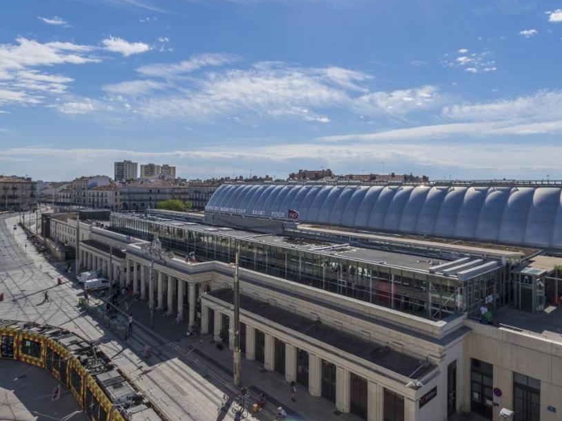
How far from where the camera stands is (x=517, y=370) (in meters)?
25.7

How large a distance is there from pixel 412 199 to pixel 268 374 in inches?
1314

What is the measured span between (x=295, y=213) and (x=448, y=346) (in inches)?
1873

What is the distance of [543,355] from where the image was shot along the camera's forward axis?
24298 mm

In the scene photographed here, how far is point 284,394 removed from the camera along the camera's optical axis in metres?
32.3

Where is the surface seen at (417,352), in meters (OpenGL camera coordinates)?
(8.92, -9.17, -27.11)

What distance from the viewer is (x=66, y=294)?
63.9 meters

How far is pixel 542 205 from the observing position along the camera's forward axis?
1746 inches

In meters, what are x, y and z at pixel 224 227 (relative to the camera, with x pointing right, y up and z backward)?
(-7.51, -2.18, -59.57)

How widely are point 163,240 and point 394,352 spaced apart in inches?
1649

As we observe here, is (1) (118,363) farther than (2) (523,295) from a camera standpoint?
Yes

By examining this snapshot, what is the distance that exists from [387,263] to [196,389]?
17.4 m

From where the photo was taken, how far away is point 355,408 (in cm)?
2927

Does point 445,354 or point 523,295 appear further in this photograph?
point 523,295

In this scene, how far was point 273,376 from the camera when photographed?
35053 millimetres

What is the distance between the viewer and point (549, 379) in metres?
24.2

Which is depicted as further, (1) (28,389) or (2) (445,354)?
(1) (28,389)

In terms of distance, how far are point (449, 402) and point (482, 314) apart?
6.21m

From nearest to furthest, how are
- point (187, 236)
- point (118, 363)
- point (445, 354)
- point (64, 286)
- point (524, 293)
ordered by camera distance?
point (445, 354), point (524, 293), point (118, 363), point (187, 236), point (64, 286)

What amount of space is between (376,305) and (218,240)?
79.7 feet

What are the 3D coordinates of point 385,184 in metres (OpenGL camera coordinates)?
(16.67, 4.07, -65.07)

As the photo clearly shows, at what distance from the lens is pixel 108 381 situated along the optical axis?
2873 centimetres

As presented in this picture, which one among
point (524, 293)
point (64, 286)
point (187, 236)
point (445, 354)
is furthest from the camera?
point (64, 286)
